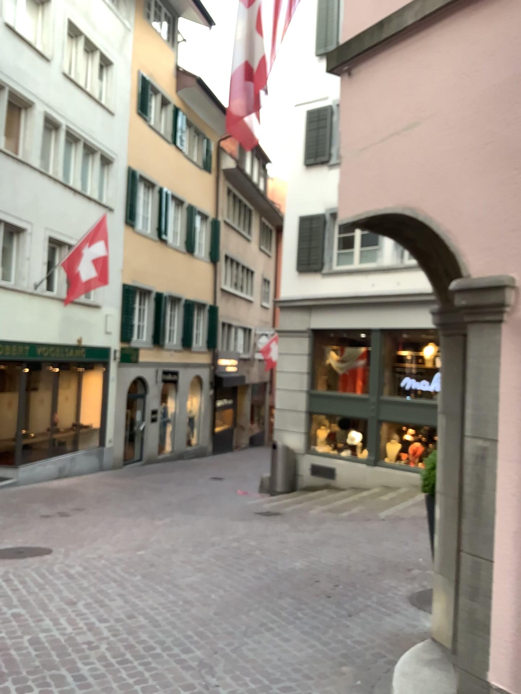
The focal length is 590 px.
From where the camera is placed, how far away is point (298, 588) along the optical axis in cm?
499

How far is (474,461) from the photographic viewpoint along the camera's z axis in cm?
263

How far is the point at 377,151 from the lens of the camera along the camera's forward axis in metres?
3.23

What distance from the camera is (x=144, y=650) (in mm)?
3834

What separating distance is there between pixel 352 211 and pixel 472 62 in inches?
36.6

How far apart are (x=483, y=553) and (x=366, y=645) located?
6.34 ft

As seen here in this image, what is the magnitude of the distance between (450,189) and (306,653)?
306 centimetres

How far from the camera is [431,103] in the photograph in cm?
293

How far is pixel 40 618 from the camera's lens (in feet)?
14.1

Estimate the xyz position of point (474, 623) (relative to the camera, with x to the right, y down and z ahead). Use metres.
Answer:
(0.93, 1.22, 2.56)

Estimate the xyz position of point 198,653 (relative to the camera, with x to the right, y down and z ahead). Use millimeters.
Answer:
(-415, 2015, 3838)

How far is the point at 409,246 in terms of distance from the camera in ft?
11.6

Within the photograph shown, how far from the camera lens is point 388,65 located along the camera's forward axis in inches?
126

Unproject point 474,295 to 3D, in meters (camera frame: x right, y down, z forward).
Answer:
(0.96, -0.22, 2.64)

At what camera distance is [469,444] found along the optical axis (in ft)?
8.79
